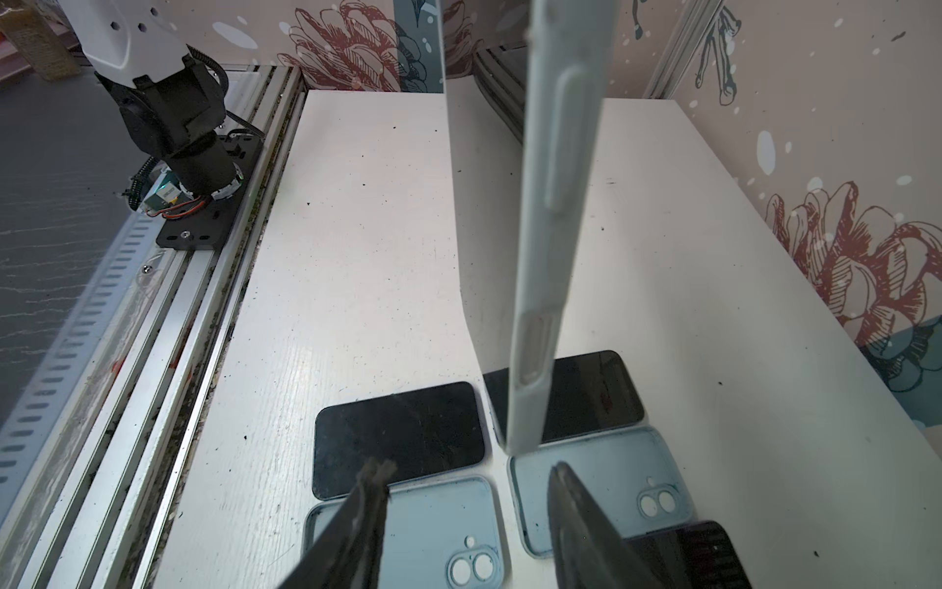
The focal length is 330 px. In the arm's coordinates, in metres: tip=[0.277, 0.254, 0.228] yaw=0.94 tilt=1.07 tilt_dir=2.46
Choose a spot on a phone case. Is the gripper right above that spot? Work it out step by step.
Phone case: pixel (443, 536)
Spot straight below the gripper: (441, 514)
Gap right in the picture: about 0.002 m
Gap up in the picture: about -0.015 m
Picture right, in the arm's axes = (cos(yaw), sin(yaw)) = (cos(0.94), sin(0.94)) = (0.590, 0.808)
Picture up, in the arm's axes = (-sin(yaw), cos(yaw)) = (-0.808, 0.590)
Move = gap right * picture right + gap up * picture up = 0.002 * (0.590, 0.808) + (-0.015) * (-0.808, 0.590) = (0.013, -0.007) m
Target = tip + move = (0.277, 0.254) + (0.013, -0.007) = (0.290, 0.247) m
Distance to move = sqrt(0.013^2 + (-0.007)^2) = 0.015 m
Lined up (within 0.02 m)? 0.015 < 0.02, so yes
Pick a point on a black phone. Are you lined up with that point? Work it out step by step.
Black phone: pixel (420, 428)
Spot straight below the gripper: (441, 514)
Gap right in the picture: about -0.021 m
Gap up in the picture: about 0.061 m
Picture right, in the arm's axes = (cos(yaw), sin(yaw)) = (cos(0.94), sin(0.94)) = (0.590, 0.808)
Picture up, in the arm's axes = (-sin(yaw), cos(yaw)) = (-0.808, 0.590)
Move = gap right * picture right + gap up * picture up = -0.021 * (0.590, 0.808) + 0.061 * (-0.808, 0.590) = (-0.062, 0.019) m
Target = tip + move = (0.277, 0.254) + (-0.062, 0.019) = (0.215, 0.273) m
Distance to move = sqrt((-0.062)^2 + 0.019^2) = 0.065 m
Lined up (within 0.02 m)? 0.065 >= 0.02, so no
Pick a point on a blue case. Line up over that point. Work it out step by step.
Blue case: pixel (623, 465)
Spot straight below the gripper: (441, 514)
Gap right in the picture: about 0.163 m
Gap up in the picture: about 0.034 m
Picture right, in the arm's axes = (cos(yaw), sin(yaw)) = (cos(0.94), sin(0.94)) = (0.590, 0.808)
Picture up, in the arm's axes = (-sin(yaw), cos(yaw)) = (-0.808, 0.590)
Move = gap right * picture right + gap up * picture up = 0.163 * (0.590, 0.808) + 0.034 * (-0.808, 0.590) = (0.069, 0.152) m
Target = tip + move = (0.277, 0.254) + (0.069, 0.152) = (0.346, 0.406) m
Distance to move = sqrt(0.069^2 + 0.152^2) = 0.167 m
Lined up before moving (within 0.02 m)? 0.167 >= 0.02, so no
